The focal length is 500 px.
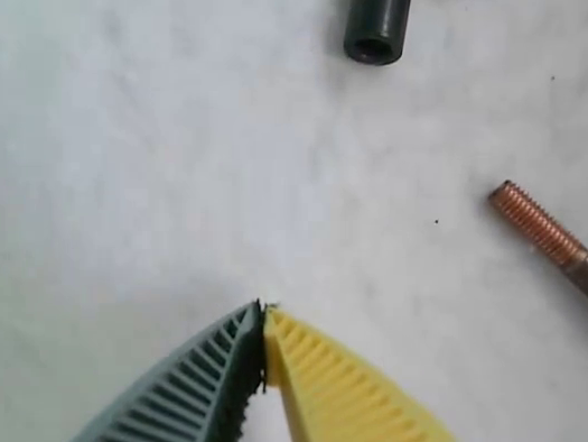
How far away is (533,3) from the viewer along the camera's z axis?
166 millimetres

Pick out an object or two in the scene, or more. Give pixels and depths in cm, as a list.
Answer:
- loose sleeves (381, 1): 14.8 cm

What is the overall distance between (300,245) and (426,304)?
0.042m

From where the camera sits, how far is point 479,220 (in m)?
0.155

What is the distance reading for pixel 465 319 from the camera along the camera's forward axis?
15.0 cm

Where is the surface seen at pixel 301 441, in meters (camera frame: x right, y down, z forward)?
(0.001, 0.040, 0.092)

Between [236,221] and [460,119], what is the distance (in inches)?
3.07

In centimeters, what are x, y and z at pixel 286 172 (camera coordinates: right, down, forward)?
(-0.2, -1.5, 16.0)

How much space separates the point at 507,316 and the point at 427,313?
2.3 centimetres

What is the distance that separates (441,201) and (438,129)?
23mm

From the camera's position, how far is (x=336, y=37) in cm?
16.6

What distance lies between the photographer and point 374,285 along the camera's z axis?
0.501 feet

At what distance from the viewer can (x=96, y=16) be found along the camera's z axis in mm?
170

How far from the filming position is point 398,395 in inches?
3.85

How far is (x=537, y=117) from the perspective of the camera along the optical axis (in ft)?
0.522
